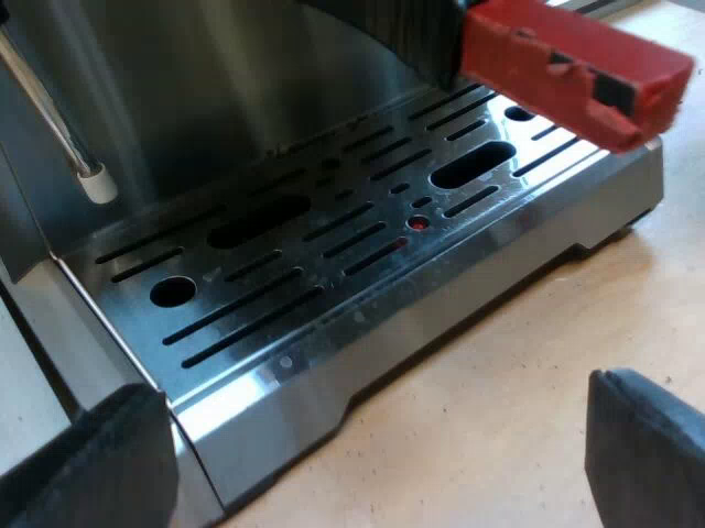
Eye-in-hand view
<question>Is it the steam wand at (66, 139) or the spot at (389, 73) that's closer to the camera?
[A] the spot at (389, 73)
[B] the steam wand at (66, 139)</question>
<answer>B</answer>
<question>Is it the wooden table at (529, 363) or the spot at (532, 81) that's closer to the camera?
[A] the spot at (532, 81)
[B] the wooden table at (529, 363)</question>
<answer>A</answer>
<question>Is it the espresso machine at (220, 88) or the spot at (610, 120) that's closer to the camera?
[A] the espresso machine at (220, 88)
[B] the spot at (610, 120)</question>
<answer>B</answer>
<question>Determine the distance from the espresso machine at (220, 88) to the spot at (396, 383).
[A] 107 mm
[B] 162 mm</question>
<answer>B</answer>
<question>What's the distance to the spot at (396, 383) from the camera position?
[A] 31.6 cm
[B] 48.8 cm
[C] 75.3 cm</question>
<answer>A</answer>
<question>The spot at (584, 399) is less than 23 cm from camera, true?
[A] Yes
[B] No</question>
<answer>B</answer>
